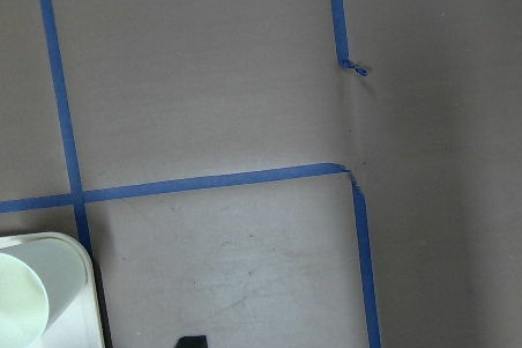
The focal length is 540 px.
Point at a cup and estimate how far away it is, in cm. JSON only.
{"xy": [17, 287], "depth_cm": 46.5}
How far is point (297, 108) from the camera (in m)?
0.450
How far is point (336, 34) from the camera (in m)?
0.444
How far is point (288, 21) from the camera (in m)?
0.443
